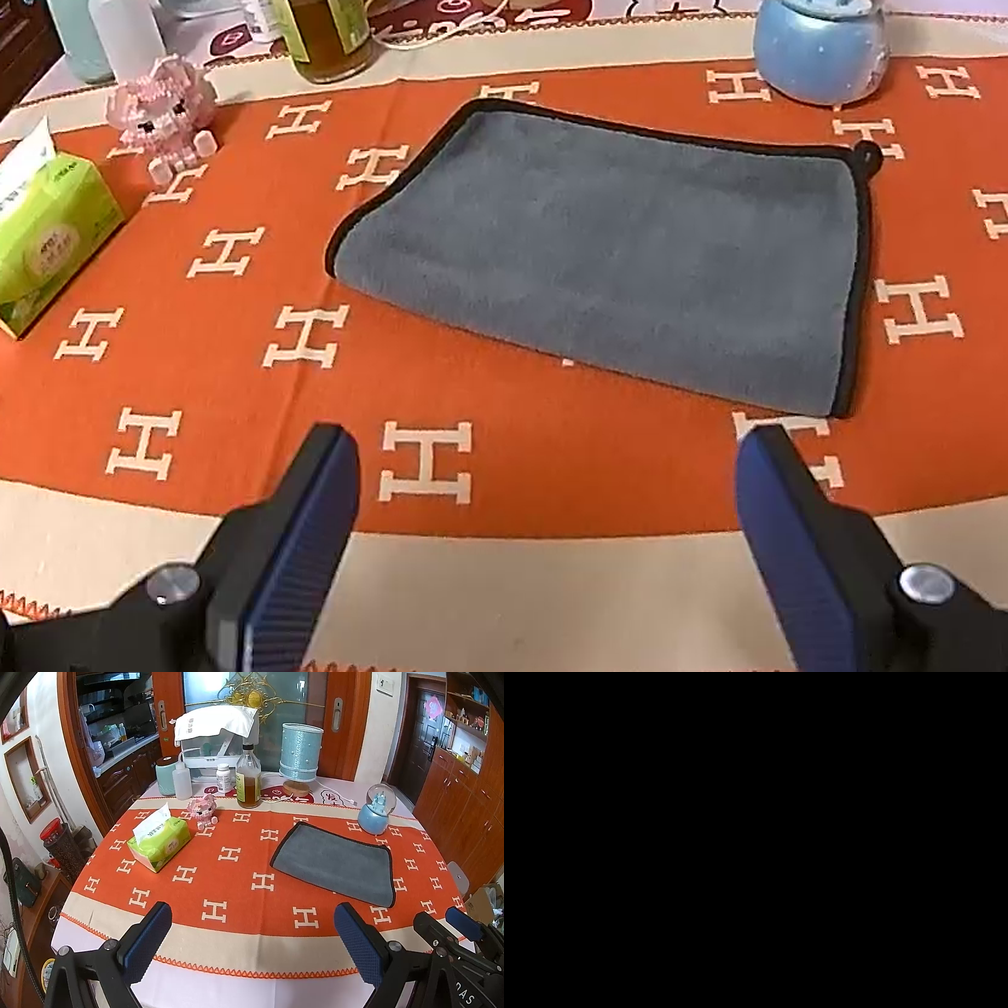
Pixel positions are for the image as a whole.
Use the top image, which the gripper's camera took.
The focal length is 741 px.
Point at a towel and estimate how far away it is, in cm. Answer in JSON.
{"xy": [604, 246], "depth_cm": 42.5}
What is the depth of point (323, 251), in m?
0.464
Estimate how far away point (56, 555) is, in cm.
31.8
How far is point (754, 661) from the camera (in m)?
0.262
